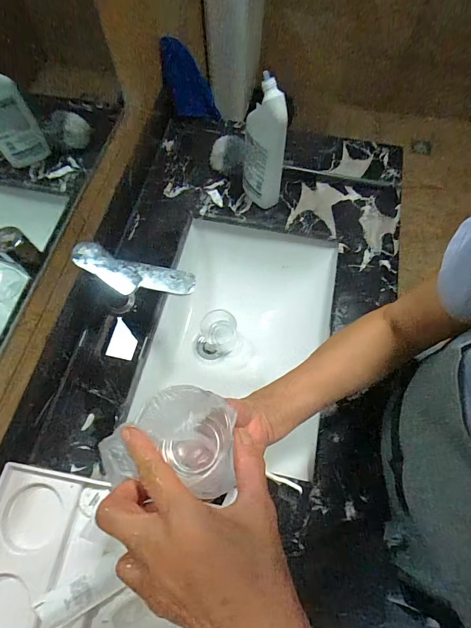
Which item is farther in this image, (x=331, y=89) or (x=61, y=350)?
(x=331, y=89)

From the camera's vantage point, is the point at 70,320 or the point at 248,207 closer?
the point at 70,320

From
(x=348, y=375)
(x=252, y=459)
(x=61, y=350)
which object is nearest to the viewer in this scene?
(x=252, y=459)

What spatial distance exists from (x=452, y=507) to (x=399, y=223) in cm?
52.9

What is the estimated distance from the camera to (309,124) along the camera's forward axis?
0.728 metres

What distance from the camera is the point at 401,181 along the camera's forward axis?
71.9 centimetres

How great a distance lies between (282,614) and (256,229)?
585 mm

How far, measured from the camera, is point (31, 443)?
501 mm

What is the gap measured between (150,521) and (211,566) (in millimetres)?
46

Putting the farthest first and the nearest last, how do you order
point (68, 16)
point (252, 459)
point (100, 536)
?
point (68, 16), point (100, 536), point (252, 459)

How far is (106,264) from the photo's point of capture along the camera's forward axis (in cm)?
47.2

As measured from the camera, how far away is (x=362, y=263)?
64.2 centimetres

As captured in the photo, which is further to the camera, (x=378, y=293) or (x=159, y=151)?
(x=159, y=151)

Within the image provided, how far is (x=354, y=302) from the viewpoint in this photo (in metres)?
0.615

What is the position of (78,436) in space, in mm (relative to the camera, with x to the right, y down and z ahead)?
(-237, 184, 525)

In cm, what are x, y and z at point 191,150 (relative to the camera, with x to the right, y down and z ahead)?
(-9.4, -34.9, 74.6)

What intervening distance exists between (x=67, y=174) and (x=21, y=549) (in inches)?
25.22

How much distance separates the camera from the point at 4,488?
1.524 ft

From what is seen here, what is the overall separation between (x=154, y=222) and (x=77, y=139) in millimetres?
249

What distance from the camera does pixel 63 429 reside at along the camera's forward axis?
0.524 meters

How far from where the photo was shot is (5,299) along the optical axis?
2.372 ft

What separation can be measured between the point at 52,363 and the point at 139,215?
1.019 ft

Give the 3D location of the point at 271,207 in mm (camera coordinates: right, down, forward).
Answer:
(71, -209, 681)
